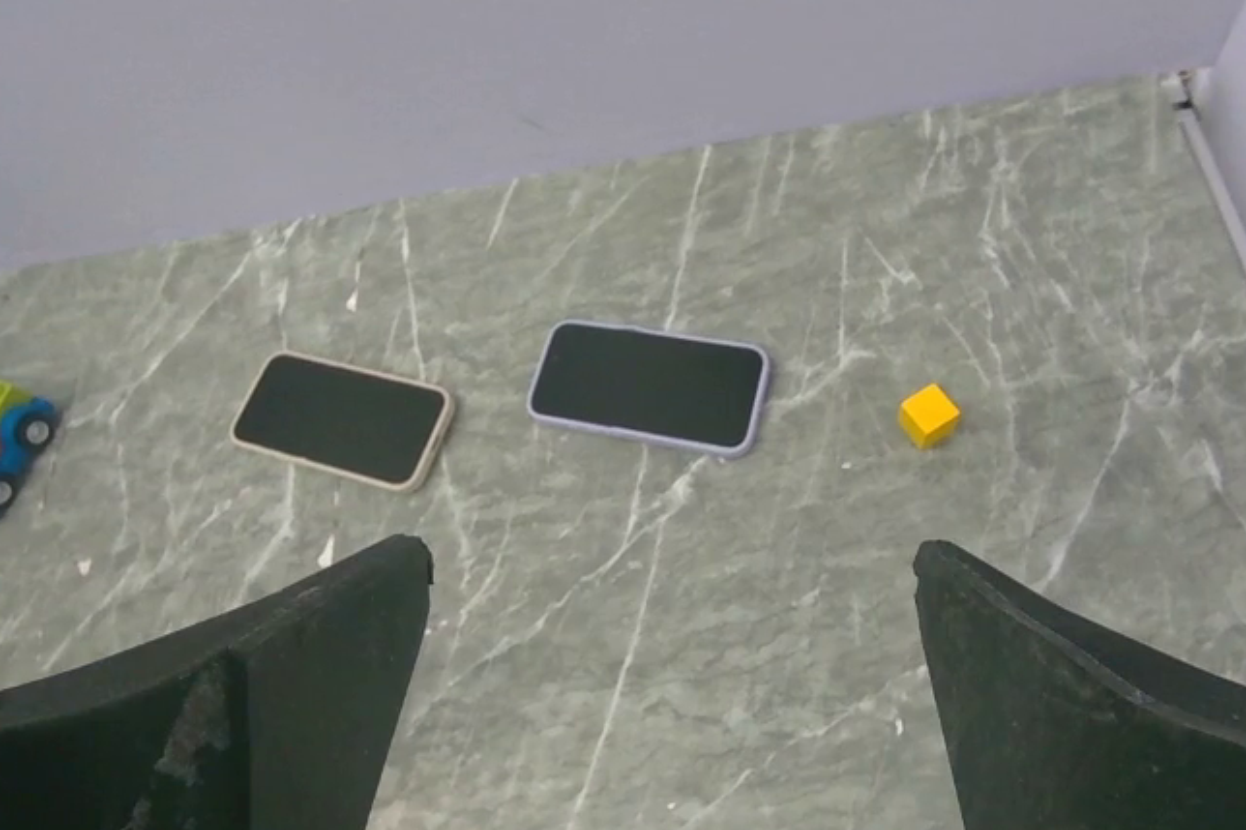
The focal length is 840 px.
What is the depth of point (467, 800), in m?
0.468
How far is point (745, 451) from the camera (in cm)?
52.4
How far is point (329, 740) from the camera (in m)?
0.113
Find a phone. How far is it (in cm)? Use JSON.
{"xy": [633, 384], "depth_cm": 54.7}
